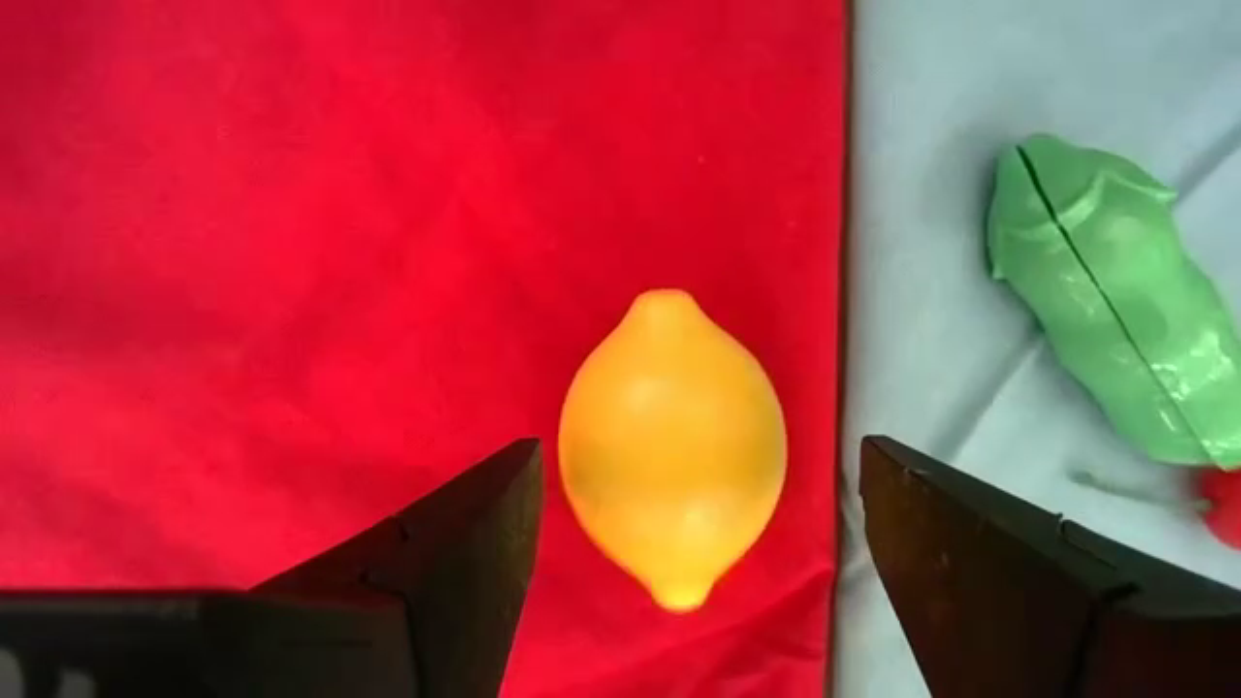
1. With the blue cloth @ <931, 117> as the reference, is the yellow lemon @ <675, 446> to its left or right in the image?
Left.
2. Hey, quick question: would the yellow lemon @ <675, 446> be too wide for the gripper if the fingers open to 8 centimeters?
No.
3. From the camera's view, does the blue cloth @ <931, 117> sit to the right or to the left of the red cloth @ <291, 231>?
Right.
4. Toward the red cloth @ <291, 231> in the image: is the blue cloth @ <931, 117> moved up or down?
Down.
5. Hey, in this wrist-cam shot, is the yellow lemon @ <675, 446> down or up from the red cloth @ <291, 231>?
Down.
